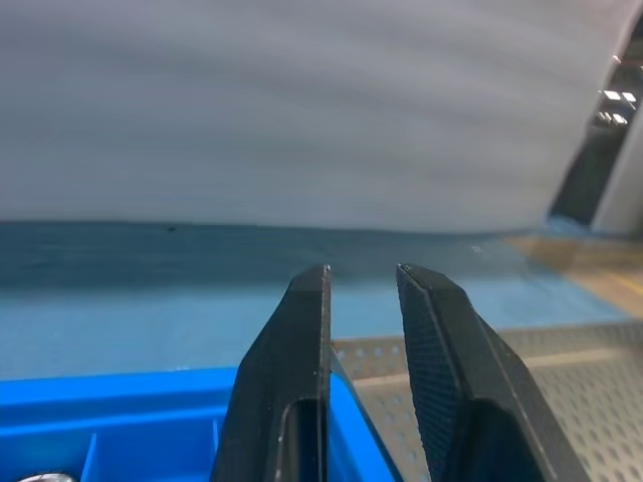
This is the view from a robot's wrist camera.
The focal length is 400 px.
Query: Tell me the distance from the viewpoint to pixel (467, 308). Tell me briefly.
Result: The depth of pixel (467, 308) is 7.3 centimeters.
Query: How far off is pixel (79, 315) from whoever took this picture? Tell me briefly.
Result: Pixel (79, 315) has a depth from the camera of 32.4 centimeters.
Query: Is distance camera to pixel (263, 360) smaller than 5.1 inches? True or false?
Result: True.
